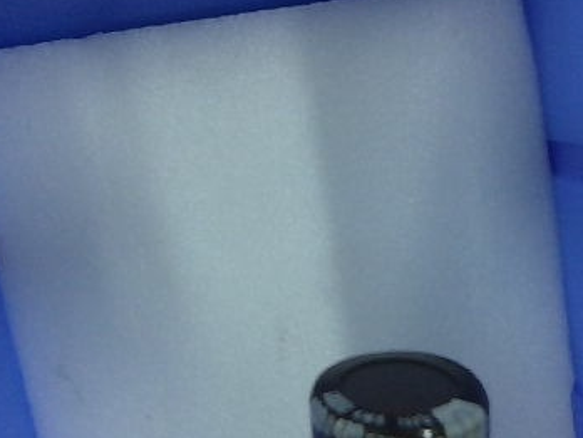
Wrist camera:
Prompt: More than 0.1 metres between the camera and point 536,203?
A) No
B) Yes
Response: B) Yes

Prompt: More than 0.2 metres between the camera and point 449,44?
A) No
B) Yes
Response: B) Yes

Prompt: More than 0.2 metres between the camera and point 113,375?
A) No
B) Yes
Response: B) Yes

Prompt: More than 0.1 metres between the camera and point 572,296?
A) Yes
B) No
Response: A) Yes

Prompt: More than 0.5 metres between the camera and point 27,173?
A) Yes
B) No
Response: B) No

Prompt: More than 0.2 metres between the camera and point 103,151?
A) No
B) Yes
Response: B) Yes

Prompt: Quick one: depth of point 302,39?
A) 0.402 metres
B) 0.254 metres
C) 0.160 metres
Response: B) 0.254 metres

